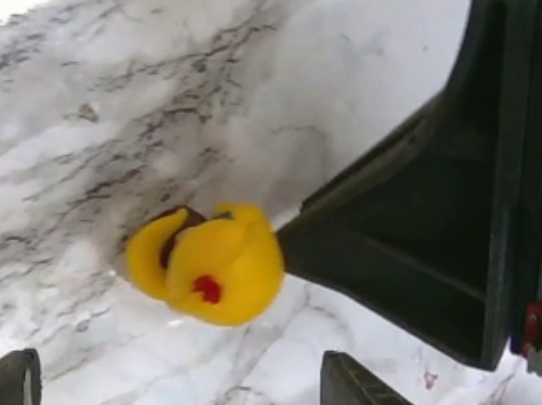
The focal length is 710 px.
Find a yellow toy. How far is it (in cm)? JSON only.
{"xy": [213, 269], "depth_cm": 19.6}
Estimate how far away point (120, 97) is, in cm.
23.0
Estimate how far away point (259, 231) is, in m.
0.201
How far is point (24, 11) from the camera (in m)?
0.213
